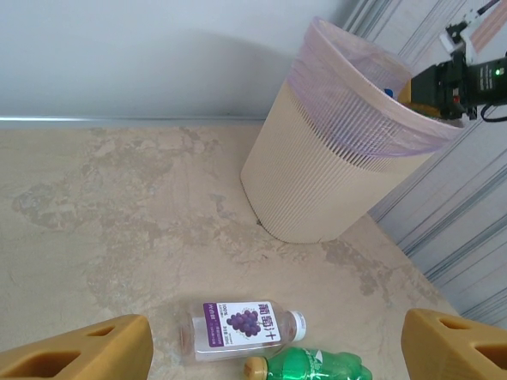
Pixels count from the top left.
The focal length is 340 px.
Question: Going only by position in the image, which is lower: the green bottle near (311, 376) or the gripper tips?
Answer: the green bottle near (311, 376)

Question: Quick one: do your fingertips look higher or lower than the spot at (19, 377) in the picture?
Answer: higher

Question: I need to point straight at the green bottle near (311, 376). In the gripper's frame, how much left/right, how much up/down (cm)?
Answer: 4.4 centimetres right, then 26.6 centimetres down

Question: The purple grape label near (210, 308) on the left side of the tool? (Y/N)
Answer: Y

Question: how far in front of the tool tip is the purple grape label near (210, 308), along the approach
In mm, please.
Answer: 226 millimetres

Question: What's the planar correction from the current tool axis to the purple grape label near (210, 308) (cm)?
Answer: 7.3 centimetres left, then 20.8 centimetres down

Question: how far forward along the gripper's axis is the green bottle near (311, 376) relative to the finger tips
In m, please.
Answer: 0.181 metres

